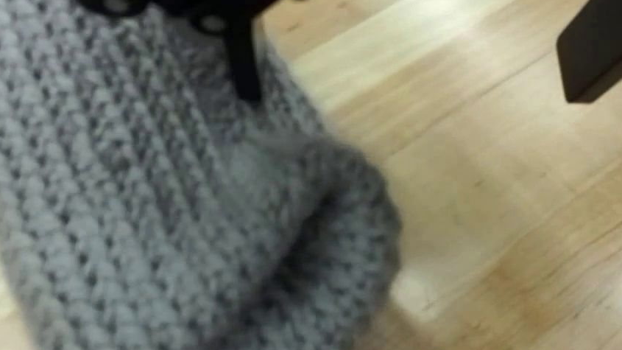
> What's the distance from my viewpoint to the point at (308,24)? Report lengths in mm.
Around 217 mm
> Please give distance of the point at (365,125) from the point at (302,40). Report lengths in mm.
Around 43 mm
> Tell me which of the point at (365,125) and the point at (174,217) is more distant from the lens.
The point at (365,125)
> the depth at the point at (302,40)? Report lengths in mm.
Around 215 mm
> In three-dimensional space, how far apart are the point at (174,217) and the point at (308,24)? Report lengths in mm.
Around 110 mm
